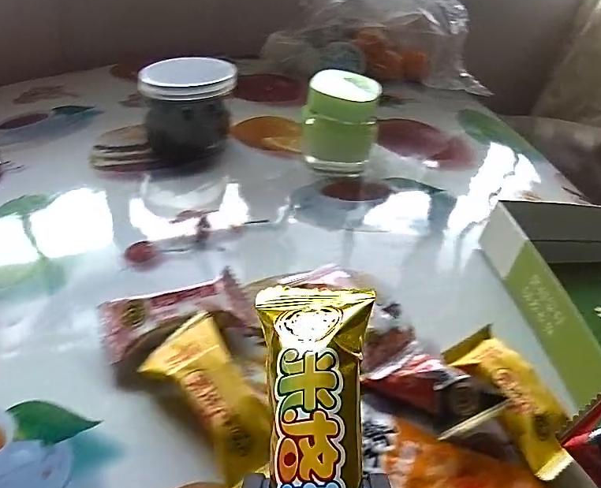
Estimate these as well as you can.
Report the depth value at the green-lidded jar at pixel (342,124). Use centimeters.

33.5 centimeters

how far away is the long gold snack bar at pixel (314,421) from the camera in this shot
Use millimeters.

111 millimeters

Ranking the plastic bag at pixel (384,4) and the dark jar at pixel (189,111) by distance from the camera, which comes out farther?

The plastic bag

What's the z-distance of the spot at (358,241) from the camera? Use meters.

0.299 meters

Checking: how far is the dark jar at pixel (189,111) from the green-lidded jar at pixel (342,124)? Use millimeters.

107 millimeters

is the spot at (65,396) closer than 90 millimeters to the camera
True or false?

False

